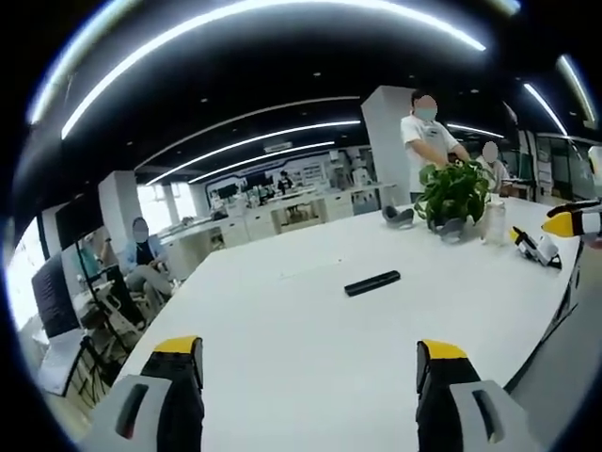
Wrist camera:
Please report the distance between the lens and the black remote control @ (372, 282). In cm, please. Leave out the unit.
48.2
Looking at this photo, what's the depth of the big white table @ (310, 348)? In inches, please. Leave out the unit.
12.8
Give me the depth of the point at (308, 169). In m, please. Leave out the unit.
5.011
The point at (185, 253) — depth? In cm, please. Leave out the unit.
267.0
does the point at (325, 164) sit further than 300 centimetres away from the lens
yep
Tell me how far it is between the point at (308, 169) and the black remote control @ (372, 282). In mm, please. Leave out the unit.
4945
